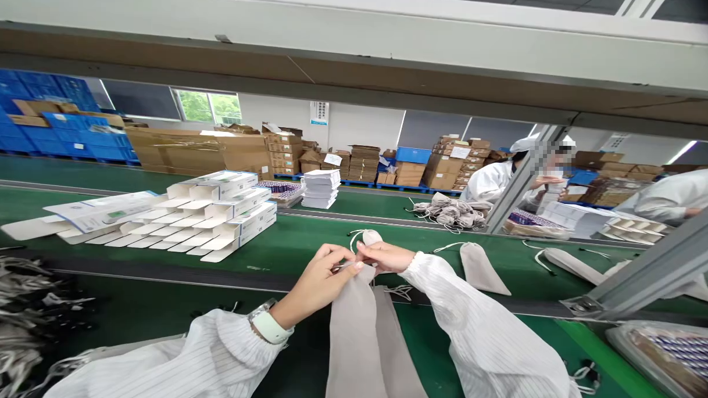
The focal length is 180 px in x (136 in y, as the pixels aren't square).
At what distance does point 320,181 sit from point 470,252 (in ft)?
1.83

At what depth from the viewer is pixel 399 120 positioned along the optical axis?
3.99m

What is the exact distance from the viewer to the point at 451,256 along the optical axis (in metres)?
0.49

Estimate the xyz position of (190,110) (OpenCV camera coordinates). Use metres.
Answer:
(-6.334, -4.552, 7.489)

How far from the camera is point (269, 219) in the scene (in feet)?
1.85

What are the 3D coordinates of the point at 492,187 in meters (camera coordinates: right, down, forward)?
(0.760, -0.085, 0.959)

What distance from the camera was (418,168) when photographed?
318.4 cm

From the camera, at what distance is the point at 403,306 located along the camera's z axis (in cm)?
31.1

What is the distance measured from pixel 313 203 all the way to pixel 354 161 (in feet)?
8.73

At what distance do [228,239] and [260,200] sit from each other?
0.518 feet

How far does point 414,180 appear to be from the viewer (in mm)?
3284

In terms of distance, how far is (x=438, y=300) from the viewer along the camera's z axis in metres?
0.23

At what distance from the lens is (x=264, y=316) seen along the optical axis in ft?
0.61

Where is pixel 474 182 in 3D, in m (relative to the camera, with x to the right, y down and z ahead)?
(0.710, -0.129, 1.037)

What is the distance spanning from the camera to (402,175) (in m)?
3.33
